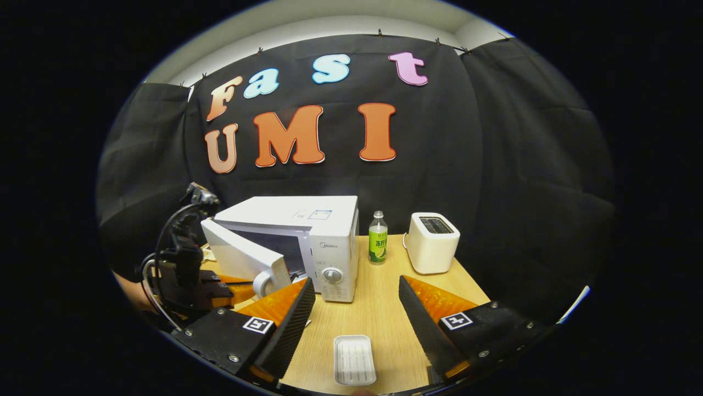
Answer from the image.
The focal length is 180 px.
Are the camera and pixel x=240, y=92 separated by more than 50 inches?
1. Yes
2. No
2. No
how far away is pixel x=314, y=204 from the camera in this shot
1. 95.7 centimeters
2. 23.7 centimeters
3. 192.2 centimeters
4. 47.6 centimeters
4. 47.6 centimeters
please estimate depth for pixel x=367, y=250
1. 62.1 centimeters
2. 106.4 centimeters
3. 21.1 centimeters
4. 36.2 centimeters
1. 62.1 centimeters
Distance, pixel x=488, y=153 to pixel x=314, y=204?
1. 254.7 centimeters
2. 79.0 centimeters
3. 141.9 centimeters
2. 79.0 centimeters
